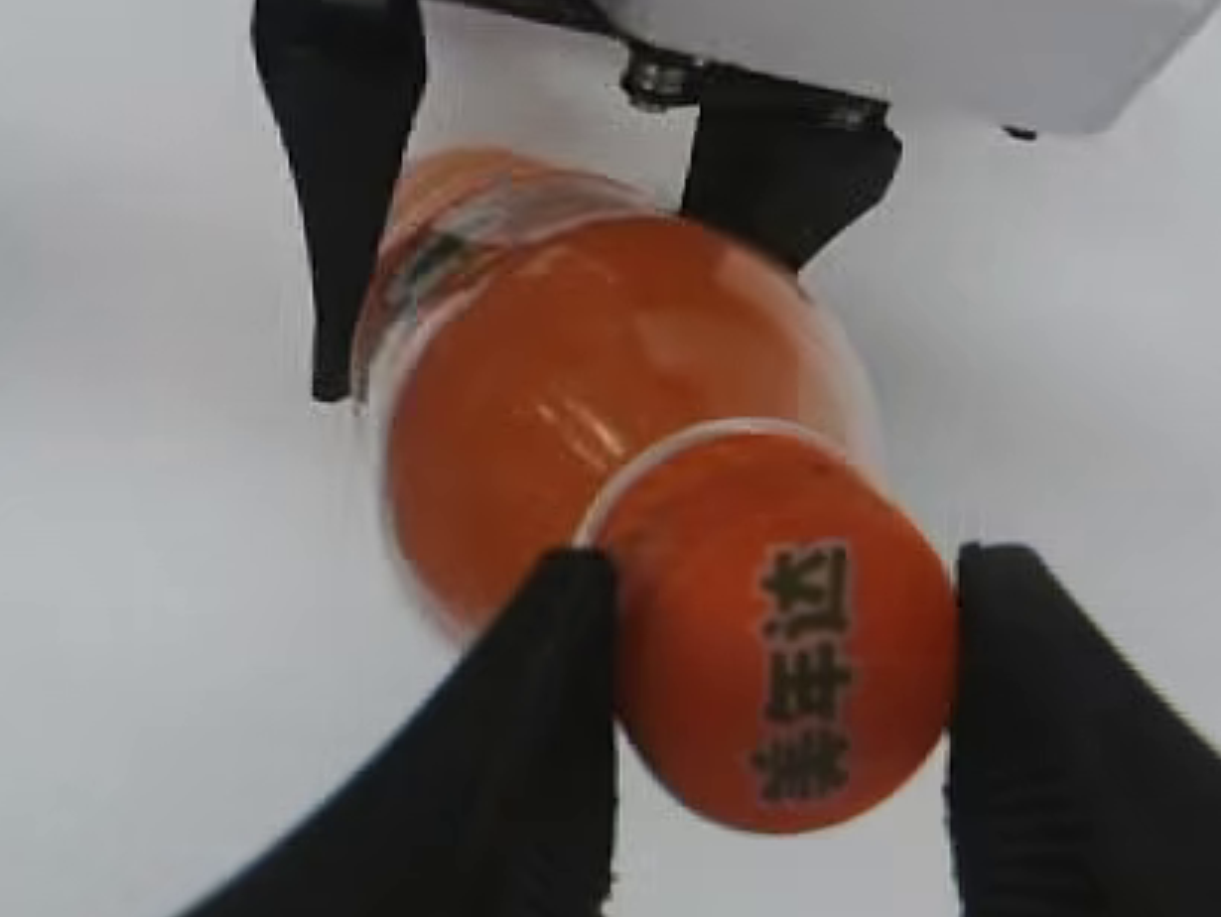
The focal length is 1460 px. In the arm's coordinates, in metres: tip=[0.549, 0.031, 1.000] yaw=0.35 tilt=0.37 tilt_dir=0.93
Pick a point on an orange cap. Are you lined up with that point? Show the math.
Orange cap: at (784, 656)
Where the gripper would land: (791, 668)
Gap right in the picture ~ -0.004 m
Gap up in the picture ~ 0.006 m
Picture right, in the arm's axes = (cos(yaw), sin(yaw)) = (cos(0.35), sin(0.35)) = (0.939, 0.343)
Picture up, in the arm's axes = (-sin(yaw), cos(yaw)) = (-0.343, 0.939)
Move = gap right * picture right + gap up * picture up = -0.004 * (0.939, 0.343) + 0.006 * (-0.343, 0.939) = (-0.006, 0.004) m
New position = tip + move = (0.549, 0.031) + (-0.006, 0.004) = (0.543, 0.035) m
Length of the move = sqrt((-0.006)**2 + 0.004**2) = 0.007 m
Lined up (within 0.02 m)? 0.007 < 0.02, so yes
